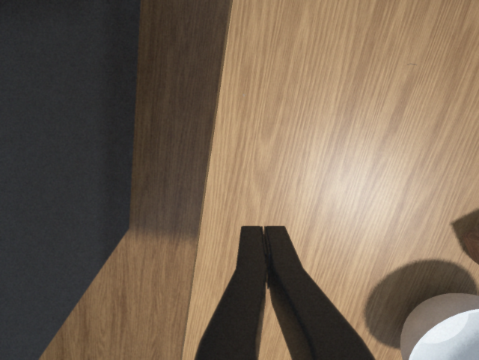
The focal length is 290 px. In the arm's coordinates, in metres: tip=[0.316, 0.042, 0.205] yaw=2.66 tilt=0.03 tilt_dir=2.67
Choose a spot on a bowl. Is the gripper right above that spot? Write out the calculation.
Bowl: pixel (447, 336)
Spot straight below the gripper: (248, 166)
Gap right in the image ≈ 0.214 m
Gap up in the image ≈ -0.188 m
Image right, in the arm's axes = (cos(yaw), sin(yaw)) = (cos(2.66), sin(2.66)) = (-0.886, 0.463)
Image up, in the arm's axes = (-sin(yaw), cos(yaw)) = (-0.463, -0.886)
Move = gap right · image right + gap up · image up = 0.214 · (-0.886, 0.463) + (-0.188) · (-0.463, -0.886) = (-0.103, 0.266) m
Target = tip + move = (0.316, 0.042) + (-0.103, 0.266) = (0.213, 0.308) m
Distance to move = √((-0.103)² + 0.266²) = 0.285 m
Lined up (within 0.02 m)? 0.285 ≥ 0.02, so no
